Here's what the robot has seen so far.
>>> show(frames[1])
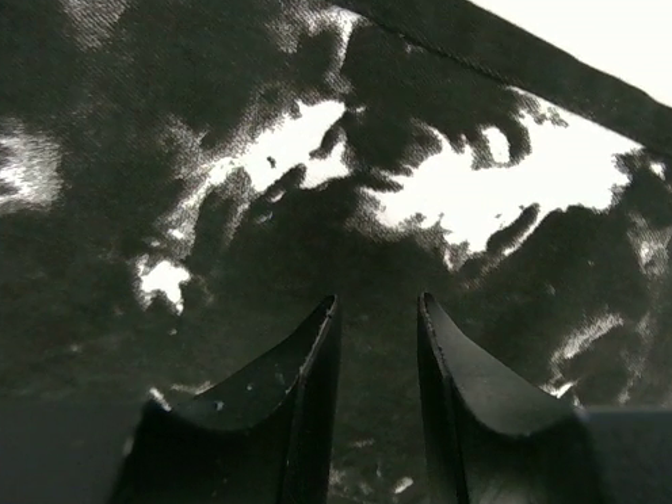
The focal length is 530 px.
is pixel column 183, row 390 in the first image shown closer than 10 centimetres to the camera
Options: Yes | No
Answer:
No
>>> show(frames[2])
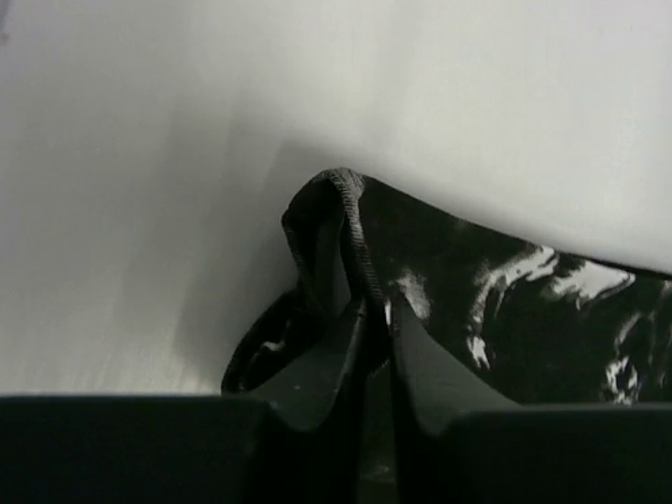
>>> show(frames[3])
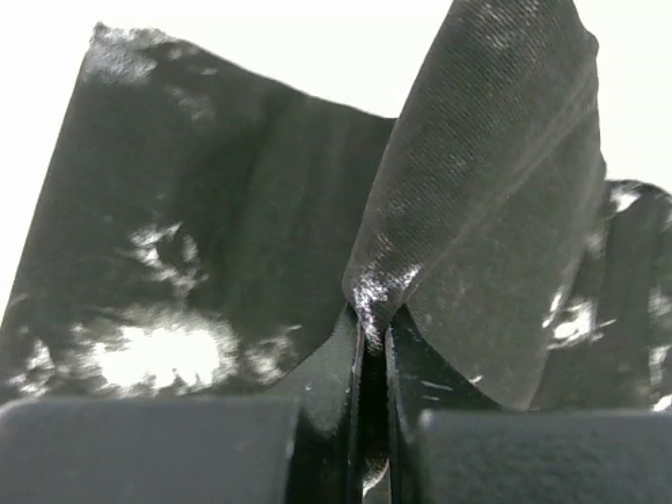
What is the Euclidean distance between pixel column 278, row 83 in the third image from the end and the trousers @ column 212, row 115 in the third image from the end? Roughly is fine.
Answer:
2 centimetres
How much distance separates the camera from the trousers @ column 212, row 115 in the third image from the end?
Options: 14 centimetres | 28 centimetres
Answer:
14 centimetres
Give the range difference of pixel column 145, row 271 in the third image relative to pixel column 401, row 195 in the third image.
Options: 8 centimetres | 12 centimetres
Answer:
12 centimetres
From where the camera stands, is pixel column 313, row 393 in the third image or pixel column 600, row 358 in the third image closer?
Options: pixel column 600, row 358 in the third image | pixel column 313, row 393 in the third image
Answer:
pixel column 313, row 393 in the third image
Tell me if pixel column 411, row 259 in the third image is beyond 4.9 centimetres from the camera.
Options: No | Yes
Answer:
Yes
